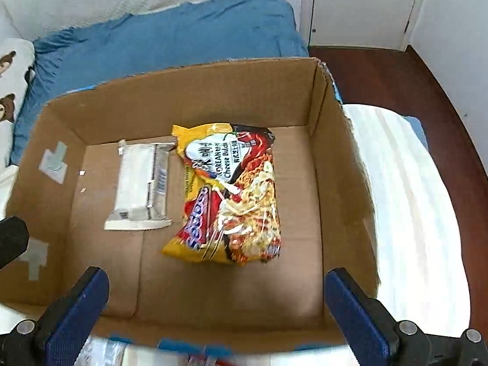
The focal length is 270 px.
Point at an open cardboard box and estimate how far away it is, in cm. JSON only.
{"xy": [340, 176], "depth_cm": 21.8}
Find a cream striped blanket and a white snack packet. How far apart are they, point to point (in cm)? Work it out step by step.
Cream striped blanket: at (410, 211), depth ≈ 24.9 cm
White snack packet: at (143, 187), depth ≈ 29.0 cm
Offset across the image ≈ 30.3 cm
Depth offset = 29.0 - 24.9 = 4.1 cm
Total distance = sqrt(offset across the image^2 + depth offset^2) = sqrt(30.3^2 + 4.1^2) = 30.6 cm
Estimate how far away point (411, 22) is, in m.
1.219
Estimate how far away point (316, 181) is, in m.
0.282
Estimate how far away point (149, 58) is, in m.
0.970
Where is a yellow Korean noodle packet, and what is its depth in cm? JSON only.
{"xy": [231, 194], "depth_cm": 25.5}
